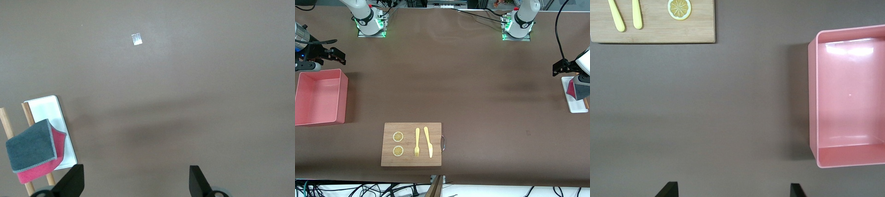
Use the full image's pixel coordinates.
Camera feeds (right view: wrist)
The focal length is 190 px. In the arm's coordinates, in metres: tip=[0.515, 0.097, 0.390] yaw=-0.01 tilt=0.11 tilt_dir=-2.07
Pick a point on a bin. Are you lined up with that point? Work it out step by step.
Bin: pixel (813, 97)
Spot straight below the gripper: (750, 110)
Offset right in the picture: about 0.161 m
Offset up in the picture: about 0.041 m
Picture right, in the arm's axes = (cos(yaw), sin(yaw)) = (cos(-0.01), sin(-0.01)) = (1.000, -0.010)
Picture up, in the arm's axes = (-sin(yaw), cos(yaw)) = (0.010, 1.000)
Move = offset right * picture right + offset up * picture up = 0.161 * (1.000, -0.010) + 0.041 * (0.010, 1.000) = (0.161, 0.039) m
Goal = tip + move = (0.515, 0.097) + (0.161, 0.039) = (0.676, 0.136) m
Distance to move = sqrt(0.161^2 + 0.039^2) = 0.166 m
Lined up (within 0.02 m)? 0.166 >= 0.02, so no
